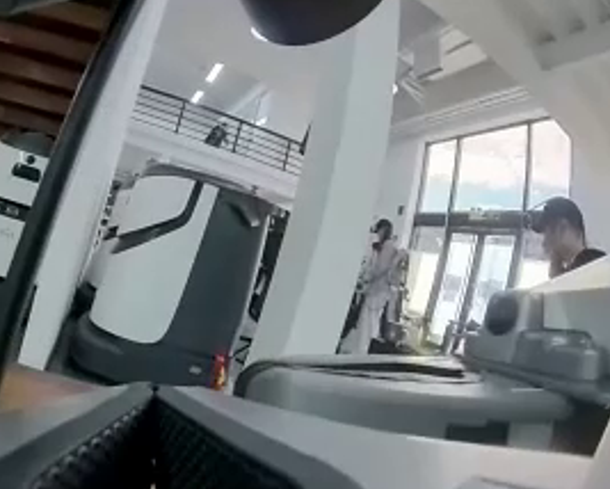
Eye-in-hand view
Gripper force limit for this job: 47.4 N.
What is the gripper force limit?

The gripper force limit is 47.4 N.

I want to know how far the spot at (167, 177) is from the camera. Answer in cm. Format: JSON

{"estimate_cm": 144}

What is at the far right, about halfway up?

A person wearing a dark cap.

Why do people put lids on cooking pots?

A lid traps heat and steam so the food cooks faster.

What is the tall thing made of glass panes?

It is a large window wall with doors in it.

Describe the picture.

A tilted, blurry view of a bright, high-ceilinged hall with white and grey machines, a few people, an upper balcony and large windows.

